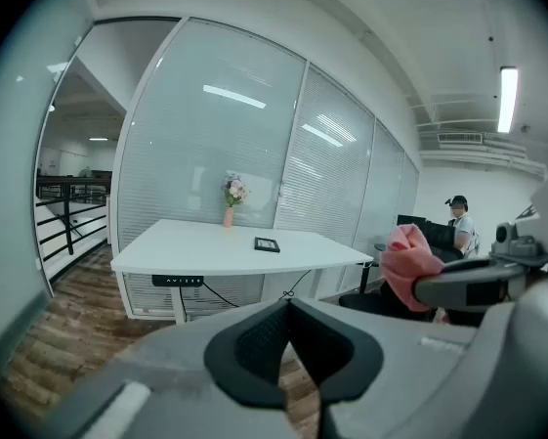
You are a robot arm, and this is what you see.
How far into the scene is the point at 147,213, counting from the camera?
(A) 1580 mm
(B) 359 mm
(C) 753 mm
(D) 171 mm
C
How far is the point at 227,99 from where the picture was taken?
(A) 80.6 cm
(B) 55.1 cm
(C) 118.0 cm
A
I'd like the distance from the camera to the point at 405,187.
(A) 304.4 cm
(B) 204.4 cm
B
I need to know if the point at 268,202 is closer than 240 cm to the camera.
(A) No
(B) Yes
B
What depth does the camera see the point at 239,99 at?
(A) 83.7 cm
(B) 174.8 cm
A
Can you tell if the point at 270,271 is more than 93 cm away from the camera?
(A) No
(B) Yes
A
